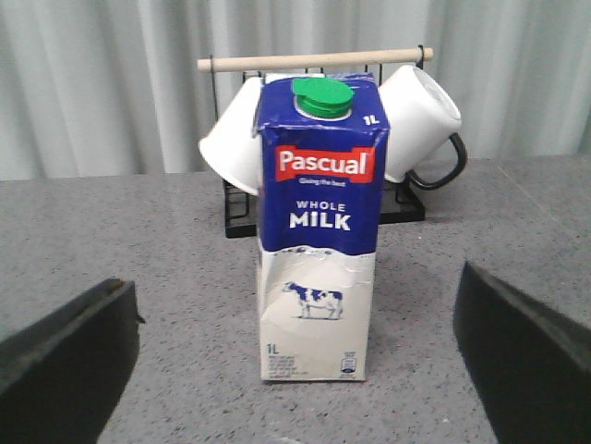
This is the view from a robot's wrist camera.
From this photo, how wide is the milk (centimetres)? 6.9 cm
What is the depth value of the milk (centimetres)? 24.4 cm
